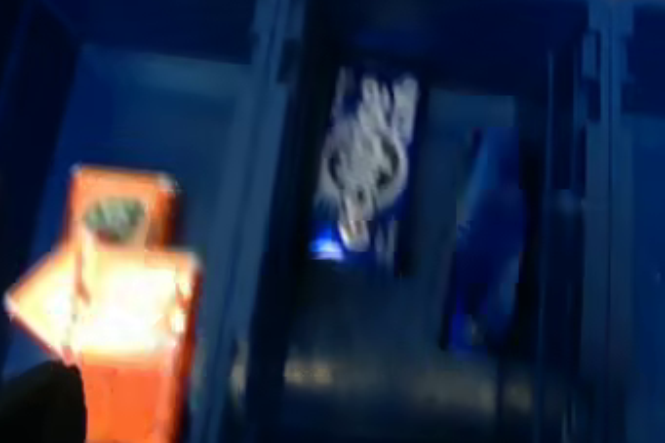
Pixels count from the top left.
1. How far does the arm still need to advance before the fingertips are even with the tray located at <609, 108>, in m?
Approximately 0.101 m.
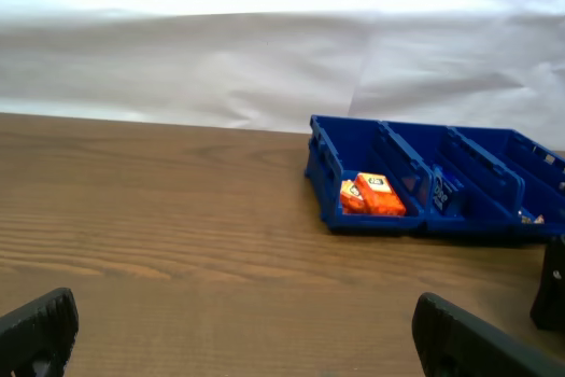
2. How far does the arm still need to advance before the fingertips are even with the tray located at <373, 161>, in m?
Approximately 0.373 m.
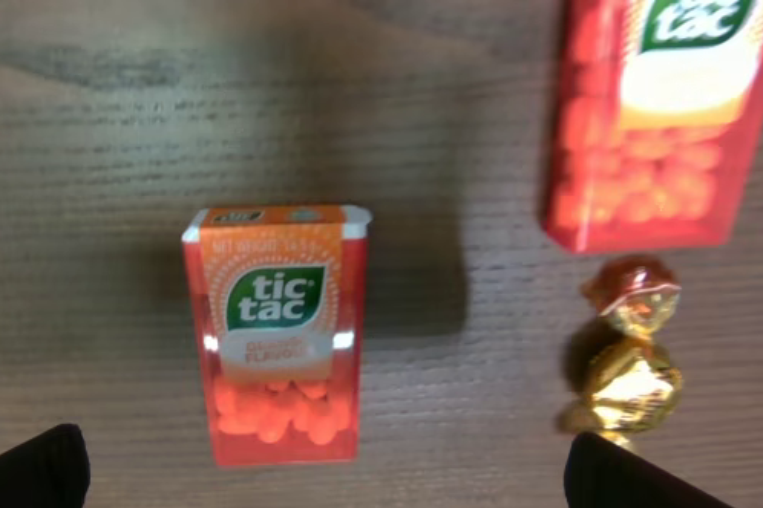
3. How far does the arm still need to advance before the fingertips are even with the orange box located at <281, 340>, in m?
Approximately 0.020 m.
